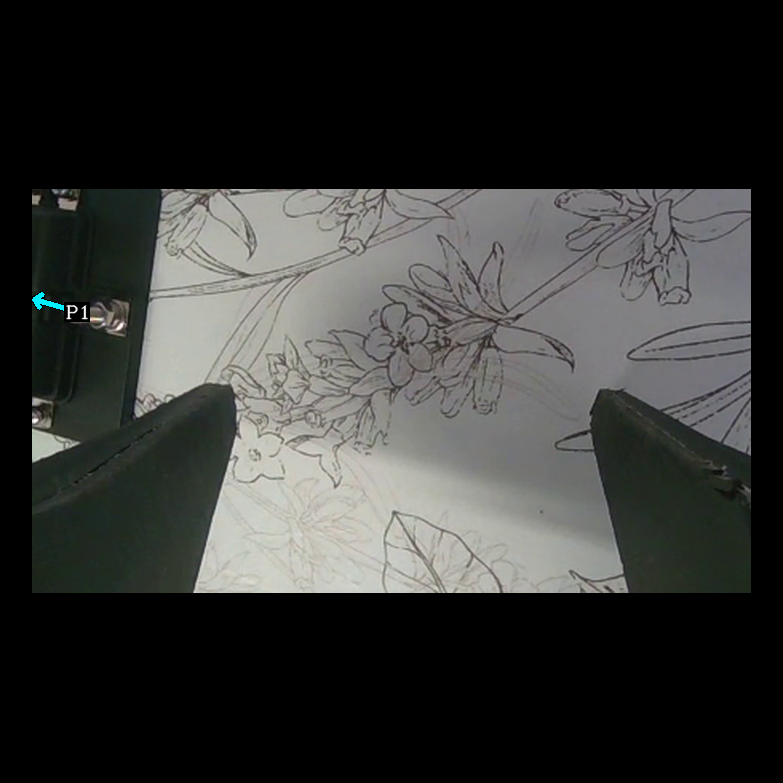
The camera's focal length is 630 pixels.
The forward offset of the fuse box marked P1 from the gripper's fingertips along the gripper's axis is 4.3cm.
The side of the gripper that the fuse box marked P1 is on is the left.
